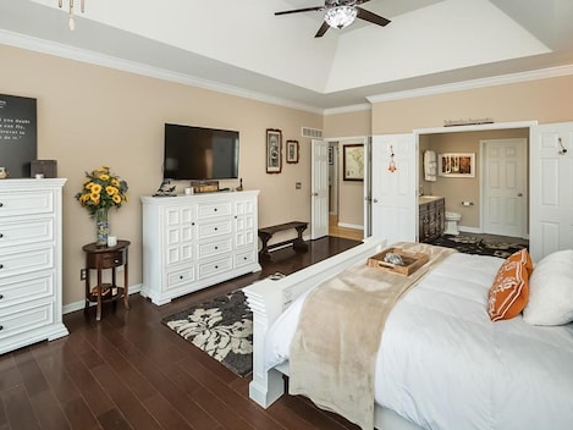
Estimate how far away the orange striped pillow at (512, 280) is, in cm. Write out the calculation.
Endpoints: (517, 251), (506, 320)
Physical size ≈ 37.3 cm
Size in the image = sqrt((517 - 506)^2 + (320 - 251)^2) = 70 px
Focal length ≈ 310 px
Distance = focal length * physical size / size in the image = 310 * 37.3 / 70 = 165.2 cm
